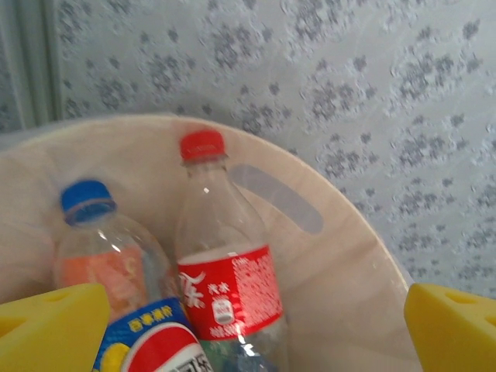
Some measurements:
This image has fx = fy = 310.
1. Please say which is farther from the gripper's fingertips: the bin at x=341, y=256 or the blue-labelled bottle at x=159, y=345.
bin
2. is the red-capped bottle at x=226, y=291 left or right of the bin at x=341, y=256 in this picture?
left
